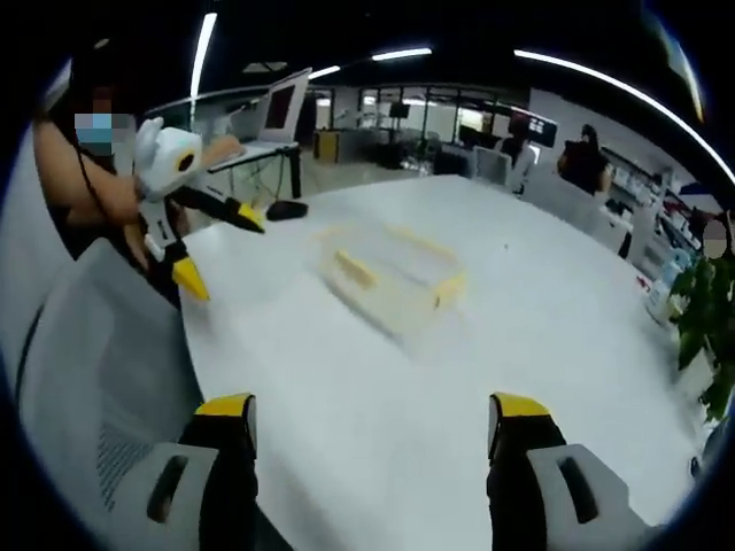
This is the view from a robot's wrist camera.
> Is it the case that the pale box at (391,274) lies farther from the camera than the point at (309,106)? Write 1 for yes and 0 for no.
0
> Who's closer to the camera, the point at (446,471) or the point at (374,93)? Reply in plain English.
Should be the point at (446,471).
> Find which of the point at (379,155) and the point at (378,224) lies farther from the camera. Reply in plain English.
The point at (379,155) is the farther one.
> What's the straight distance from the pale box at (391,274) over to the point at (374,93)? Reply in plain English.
Straight line: 5.93 m.
